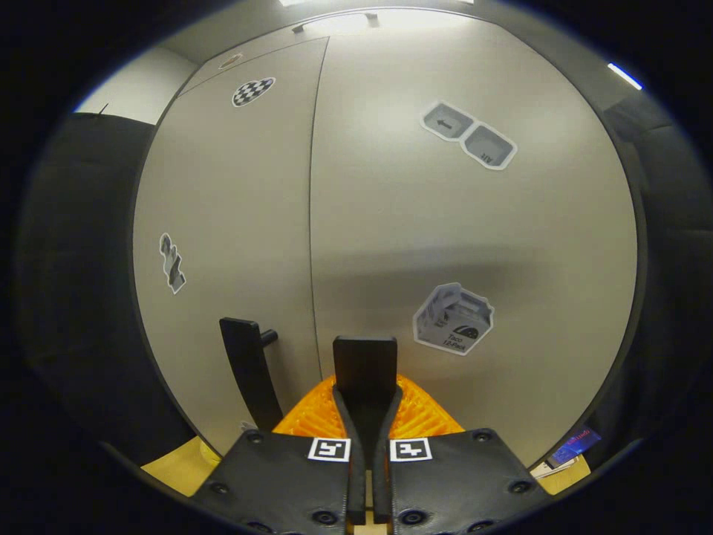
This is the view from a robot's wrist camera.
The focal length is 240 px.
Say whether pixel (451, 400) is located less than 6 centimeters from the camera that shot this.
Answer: No.
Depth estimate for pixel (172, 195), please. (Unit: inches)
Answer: About 6.5 inches from the camera.
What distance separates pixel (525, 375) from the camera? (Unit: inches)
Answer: Roughly 4.5 inches from the viewpoint.
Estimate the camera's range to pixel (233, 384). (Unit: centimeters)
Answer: It's roughly 16.6 centimeters from the lens.
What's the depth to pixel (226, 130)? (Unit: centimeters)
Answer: Roughly 15.1 centimeters from the viewpoint.
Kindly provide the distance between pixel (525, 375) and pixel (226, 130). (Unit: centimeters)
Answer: approx 31.5 centimeters
